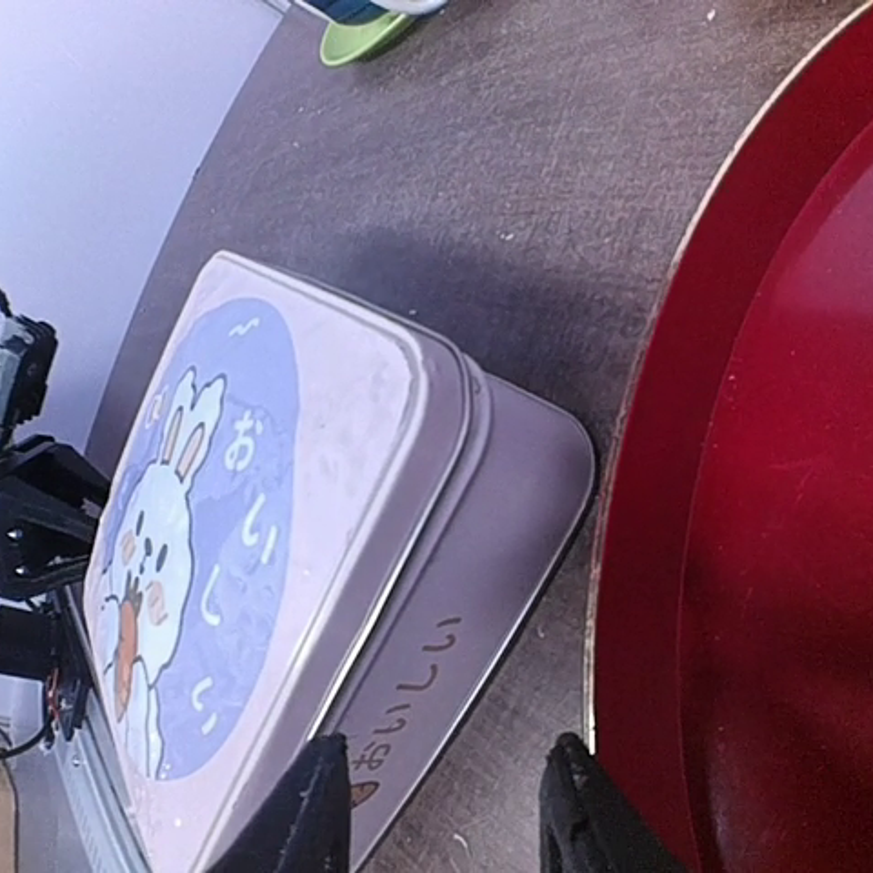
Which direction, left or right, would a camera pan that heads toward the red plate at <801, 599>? right
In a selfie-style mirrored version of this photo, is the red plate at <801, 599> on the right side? no
